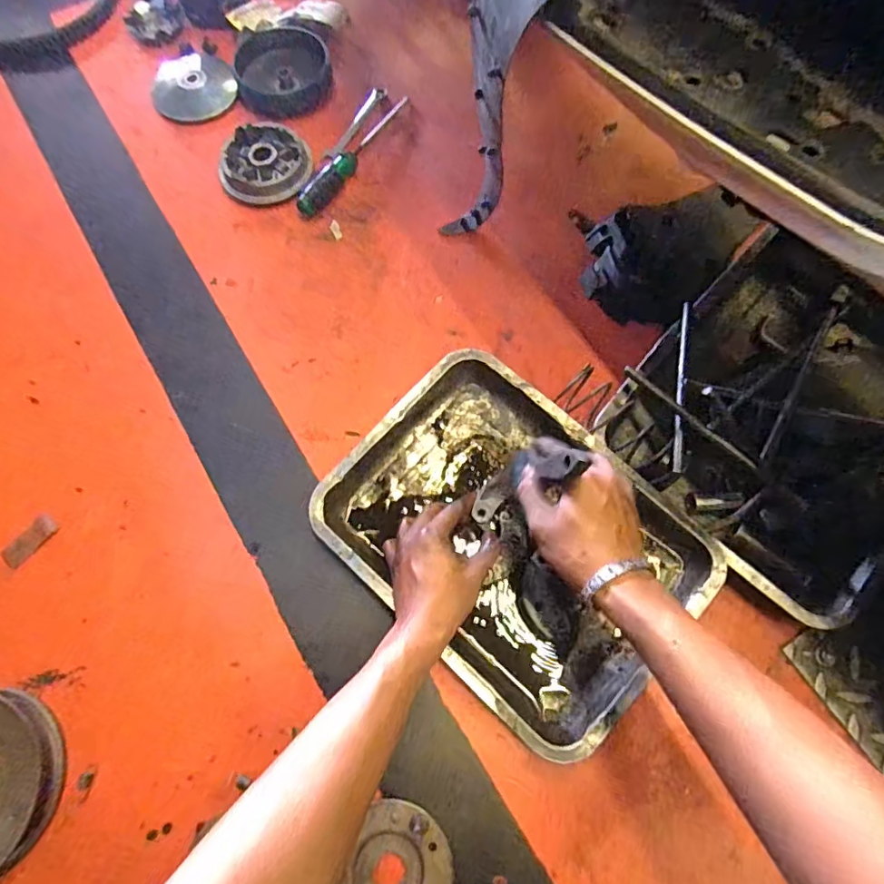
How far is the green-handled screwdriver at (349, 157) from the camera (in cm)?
72.6
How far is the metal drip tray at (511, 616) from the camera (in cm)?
54.1
